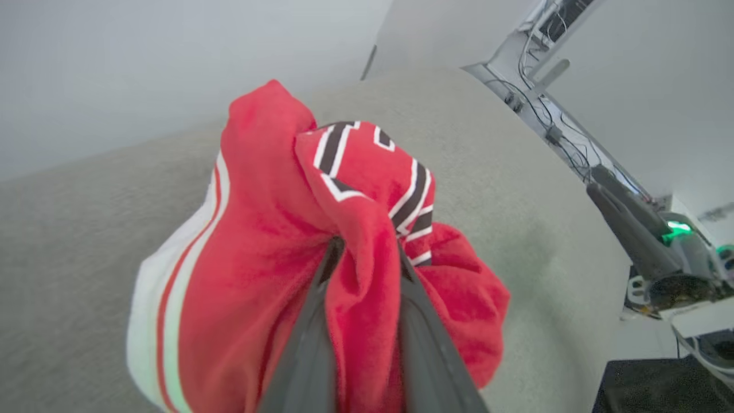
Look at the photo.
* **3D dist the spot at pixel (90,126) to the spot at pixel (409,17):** 67.5 centimetres.
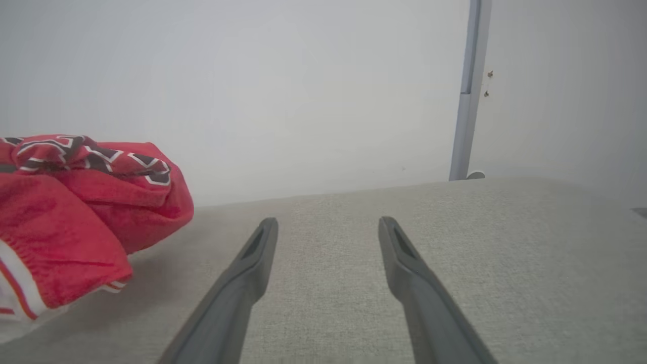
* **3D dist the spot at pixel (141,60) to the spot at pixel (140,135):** 14.7 centimetres.
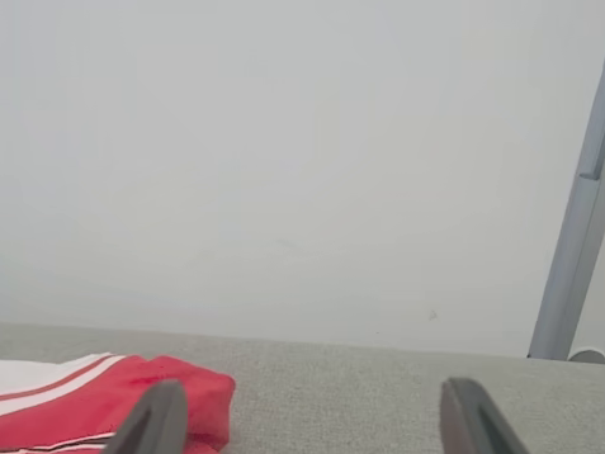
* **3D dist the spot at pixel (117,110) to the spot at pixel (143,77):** 3.6 centimetres.
